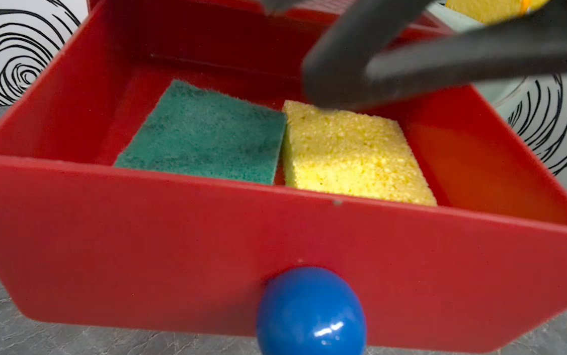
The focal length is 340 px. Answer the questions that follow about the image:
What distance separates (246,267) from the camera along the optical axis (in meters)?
0.100

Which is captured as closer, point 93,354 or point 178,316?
point 178,316

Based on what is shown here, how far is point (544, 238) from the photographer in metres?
0.106

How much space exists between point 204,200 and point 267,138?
98mm

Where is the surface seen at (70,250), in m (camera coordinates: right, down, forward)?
(-0.061, 0.019, 0.088)

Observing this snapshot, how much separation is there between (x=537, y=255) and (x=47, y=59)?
56.1 centimetres

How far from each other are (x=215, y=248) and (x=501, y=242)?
0.270 feet

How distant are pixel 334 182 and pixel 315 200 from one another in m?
0.077

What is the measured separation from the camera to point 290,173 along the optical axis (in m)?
0.168

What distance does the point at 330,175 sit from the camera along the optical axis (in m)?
0.165

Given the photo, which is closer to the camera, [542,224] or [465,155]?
[542,224]

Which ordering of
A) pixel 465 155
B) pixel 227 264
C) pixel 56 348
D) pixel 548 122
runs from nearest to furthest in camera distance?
pixel 227 264 → pixel 465 155 → pixel 56 348 → pixel 548 122

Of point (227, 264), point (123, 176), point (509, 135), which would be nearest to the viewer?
point (123, 176)

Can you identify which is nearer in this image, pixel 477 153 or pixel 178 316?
pixel 178 316

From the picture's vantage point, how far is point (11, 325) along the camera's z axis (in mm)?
228

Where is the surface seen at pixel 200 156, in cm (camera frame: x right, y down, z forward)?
(-3.9, -0.9, 15.5)

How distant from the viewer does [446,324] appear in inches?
5.17

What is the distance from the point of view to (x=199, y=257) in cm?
9.5

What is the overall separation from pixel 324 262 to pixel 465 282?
0.161 feet

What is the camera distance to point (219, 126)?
174 millimetres

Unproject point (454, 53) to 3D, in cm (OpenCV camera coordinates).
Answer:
(4.1, -2.8, 9.2)

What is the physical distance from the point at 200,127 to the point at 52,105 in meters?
0.070

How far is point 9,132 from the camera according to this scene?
87mm
